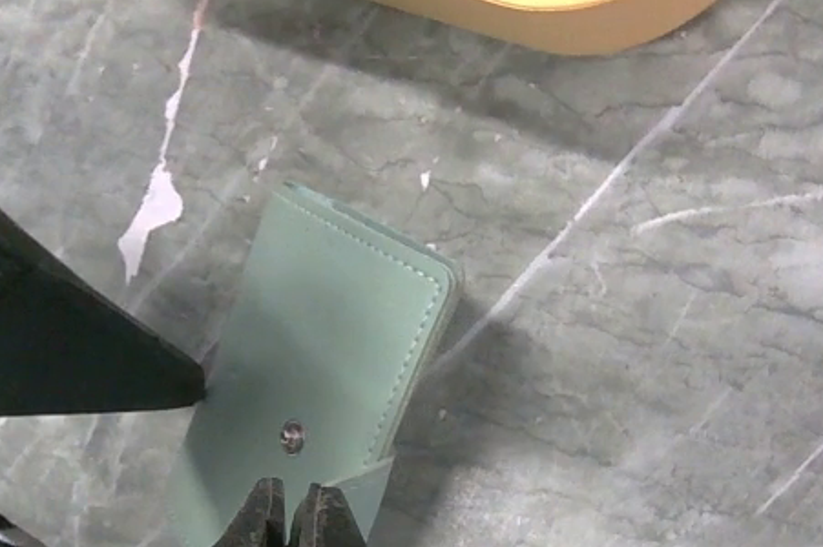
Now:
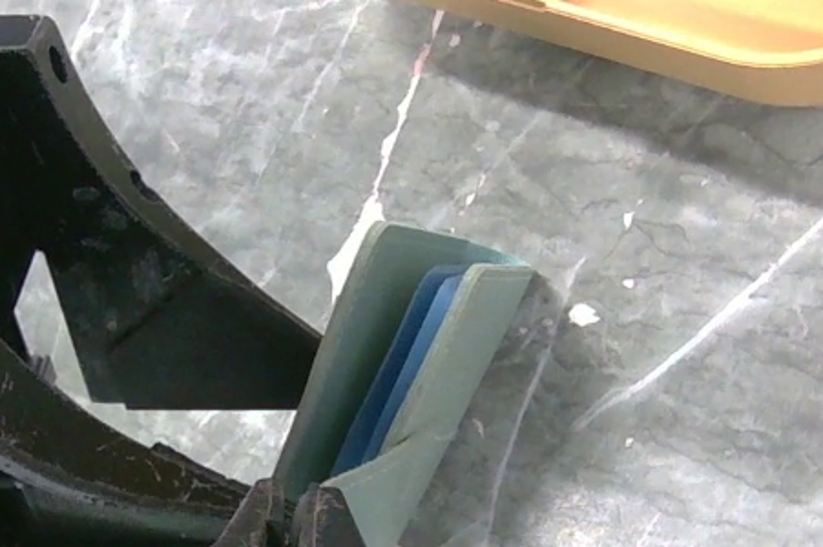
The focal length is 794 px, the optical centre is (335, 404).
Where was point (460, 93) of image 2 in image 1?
[244, 47]
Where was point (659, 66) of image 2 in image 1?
[441, 13]
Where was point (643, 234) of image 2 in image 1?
[441, 195]
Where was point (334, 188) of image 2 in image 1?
[118, 157]
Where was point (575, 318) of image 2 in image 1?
hidden
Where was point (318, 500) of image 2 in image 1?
on the gripper
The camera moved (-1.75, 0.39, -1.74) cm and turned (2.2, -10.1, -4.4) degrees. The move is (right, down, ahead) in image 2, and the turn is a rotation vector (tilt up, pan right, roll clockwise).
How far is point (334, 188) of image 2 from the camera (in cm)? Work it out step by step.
Same point in image 1: (118, 157)
Lens distortion: small
With the camera's turn undone = (118, 157) rotated by (-2.2, 10.1, 4.4) degrees = (282, 187)
Shift in x = 282 - 334 = -52 px
Pixels from centre = 282 - 335 = -53 px
Depth = (focal length × move right - pixels from centre × move ahead) / shift = (794 × (-1.75) - (-53) × (-1.74)) / (-52) = (-1389.5 - 92.22) / (-52) = -1481.72 / (-52) = 28.5 cm
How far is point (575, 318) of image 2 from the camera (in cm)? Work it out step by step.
Same point in image 1: hidden, so can't triangulate
Depth ≈ 22.8 cm
